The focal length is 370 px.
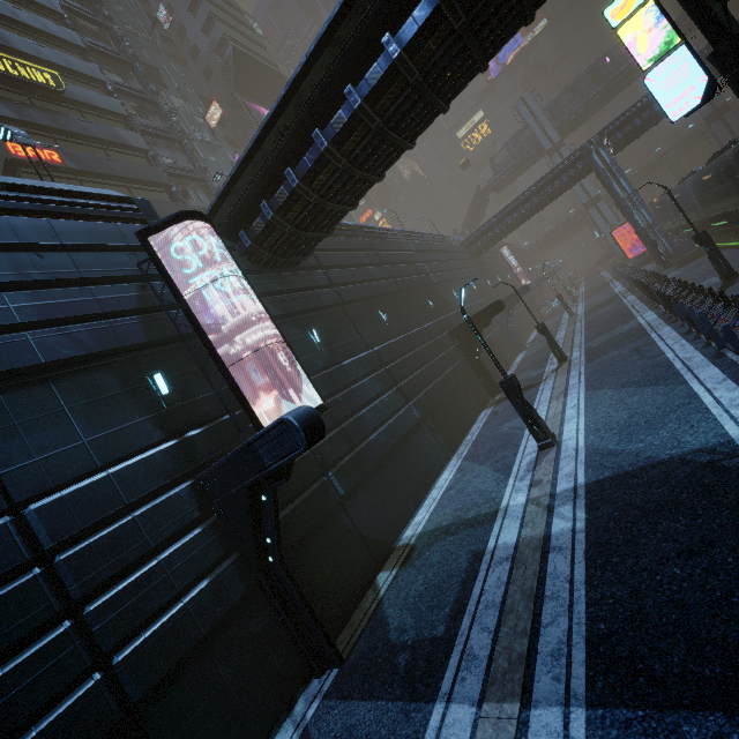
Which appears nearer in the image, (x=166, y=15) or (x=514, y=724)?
(x=514, y=724)

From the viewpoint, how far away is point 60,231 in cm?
863

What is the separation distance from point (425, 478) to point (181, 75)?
49.1 metres

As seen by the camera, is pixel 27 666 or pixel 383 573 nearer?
pixel 27 666

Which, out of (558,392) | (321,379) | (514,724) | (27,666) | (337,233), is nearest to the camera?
(514,724)

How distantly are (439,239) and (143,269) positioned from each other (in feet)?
94.6

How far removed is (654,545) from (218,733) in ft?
26.5

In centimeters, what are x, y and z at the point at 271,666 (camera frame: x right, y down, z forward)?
(-200, 610, 759)

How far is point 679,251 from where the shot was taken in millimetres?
29719

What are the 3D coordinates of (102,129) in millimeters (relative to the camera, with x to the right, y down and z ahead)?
(-17351, -15552, 23984)

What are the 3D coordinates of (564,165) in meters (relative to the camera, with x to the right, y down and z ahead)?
(16.67, -17.46, 31.66)

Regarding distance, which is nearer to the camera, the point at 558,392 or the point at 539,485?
the point at 539,485

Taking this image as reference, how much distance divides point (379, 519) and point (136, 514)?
6.91 metres

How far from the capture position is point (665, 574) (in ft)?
17.4

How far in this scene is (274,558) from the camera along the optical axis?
25.4ft

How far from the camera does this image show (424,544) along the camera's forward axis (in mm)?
10469

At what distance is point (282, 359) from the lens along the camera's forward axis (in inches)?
474

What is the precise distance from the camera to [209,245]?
39.0 ft

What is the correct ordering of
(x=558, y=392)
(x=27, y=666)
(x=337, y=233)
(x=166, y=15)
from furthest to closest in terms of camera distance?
(x=166, y=15)
(x=337, y=233)
(x=558, y=392)
(x=27, y=666)

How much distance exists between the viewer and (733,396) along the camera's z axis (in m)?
8.29

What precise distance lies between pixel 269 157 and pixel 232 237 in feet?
9.68

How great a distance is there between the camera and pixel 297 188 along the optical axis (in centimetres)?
1079

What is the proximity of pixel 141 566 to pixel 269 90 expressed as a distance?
2238 inches
